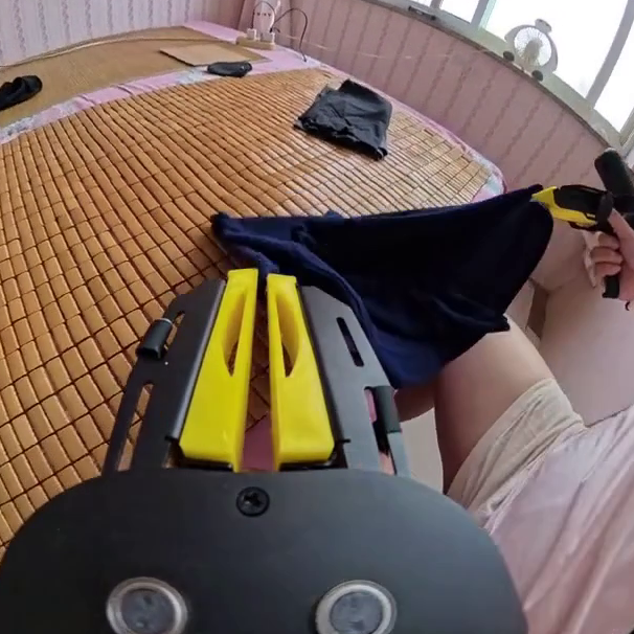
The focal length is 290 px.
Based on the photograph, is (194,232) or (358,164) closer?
(194,232)

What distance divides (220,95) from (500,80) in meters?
1.66

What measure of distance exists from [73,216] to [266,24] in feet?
7.03

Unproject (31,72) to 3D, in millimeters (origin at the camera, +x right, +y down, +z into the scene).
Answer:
(-1343, -1152, 633)

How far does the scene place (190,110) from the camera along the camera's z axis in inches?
27.76

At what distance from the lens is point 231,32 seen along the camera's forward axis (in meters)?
1.25

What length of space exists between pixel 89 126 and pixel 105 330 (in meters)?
0.68

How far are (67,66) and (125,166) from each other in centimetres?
109.3

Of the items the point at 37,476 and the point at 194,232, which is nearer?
the point at 37,476

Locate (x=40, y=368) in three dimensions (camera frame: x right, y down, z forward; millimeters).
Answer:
(-392, 94, 306)

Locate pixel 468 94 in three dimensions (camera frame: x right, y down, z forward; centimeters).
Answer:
(103.6, -133.0, 142.5)

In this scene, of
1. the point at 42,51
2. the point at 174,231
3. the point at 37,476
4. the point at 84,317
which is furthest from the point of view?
the point at 42,51

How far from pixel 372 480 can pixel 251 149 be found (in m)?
0.79

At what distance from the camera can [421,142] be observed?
1000 mm

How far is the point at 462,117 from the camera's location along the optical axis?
1558mm

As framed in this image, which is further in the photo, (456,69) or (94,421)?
(456,69)

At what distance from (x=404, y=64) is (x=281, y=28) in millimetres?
998

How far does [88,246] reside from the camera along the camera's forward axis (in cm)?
41.7

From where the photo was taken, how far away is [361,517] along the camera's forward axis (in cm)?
5.1

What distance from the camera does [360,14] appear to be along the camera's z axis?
4.356 feet

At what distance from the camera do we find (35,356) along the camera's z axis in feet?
1.01

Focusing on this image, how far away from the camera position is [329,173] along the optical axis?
71.1 centimetres

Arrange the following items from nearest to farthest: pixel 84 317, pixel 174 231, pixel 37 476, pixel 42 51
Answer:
pixel 37 476 → pixel 84 317 → pixel 174 231 → pixel 42 51
